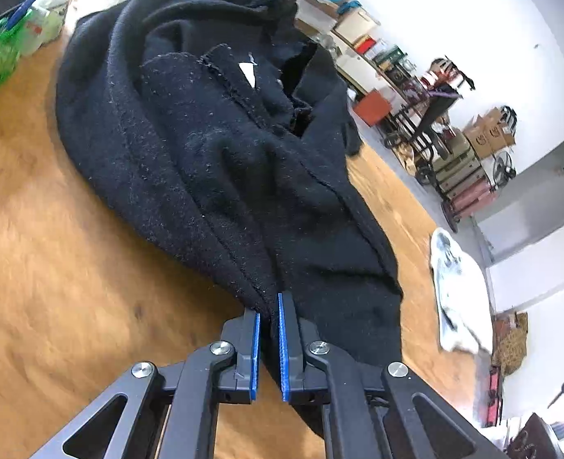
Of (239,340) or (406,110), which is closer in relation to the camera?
(239,340)

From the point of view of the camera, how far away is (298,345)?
3.15 inches

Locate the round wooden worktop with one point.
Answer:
(26, 248)

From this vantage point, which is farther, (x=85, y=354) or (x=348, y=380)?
(x=85, y=354)

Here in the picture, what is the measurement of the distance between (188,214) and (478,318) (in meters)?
0.665

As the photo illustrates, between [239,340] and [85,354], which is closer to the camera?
[239,340]

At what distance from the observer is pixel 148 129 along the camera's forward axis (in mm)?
125

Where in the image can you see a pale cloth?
(461, 293)

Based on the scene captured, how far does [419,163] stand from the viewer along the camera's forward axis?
2086 millimetres

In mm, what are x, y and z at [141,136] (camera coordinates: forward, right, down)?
(125, -81, -55)

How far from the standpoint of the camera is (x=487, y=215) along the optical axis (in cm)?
330.8

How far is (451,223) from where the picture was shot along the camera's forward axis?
7.525 feet

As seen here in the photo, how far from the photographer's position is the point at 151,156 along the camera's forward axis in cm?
12.7

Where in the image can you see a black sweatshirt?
(207, 149)

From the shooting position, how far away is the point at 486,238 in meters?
3.516

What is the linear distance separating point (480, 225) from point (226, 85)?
479.1cm

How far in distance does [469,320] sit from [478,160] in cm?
253.5

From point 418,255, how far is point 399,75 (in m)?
2.095

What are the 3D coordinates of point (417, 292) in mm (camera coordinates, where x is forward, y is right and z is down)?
(424, 257, 117)

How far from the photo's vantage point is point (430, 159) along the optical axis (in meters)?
1.997
